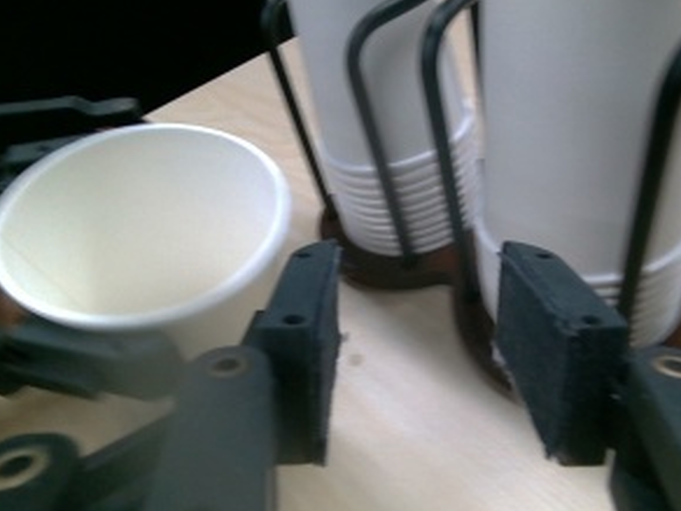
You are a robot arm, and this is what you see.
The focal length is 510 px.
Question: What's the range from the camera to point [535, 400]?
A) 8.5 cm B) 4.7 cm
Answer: A)

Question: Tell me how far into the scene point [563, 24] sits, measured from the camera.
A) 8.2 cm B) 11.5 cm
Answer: B)

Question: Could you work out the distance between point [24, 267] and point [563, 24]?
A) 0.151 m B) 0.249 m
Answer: A)

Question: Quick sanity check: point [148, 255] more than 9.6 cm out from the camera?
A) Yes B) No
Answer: A)

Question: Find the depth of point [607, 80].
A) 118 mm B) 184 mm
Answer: A)

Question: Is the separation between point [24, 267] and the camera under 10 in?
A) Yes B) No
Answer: A)

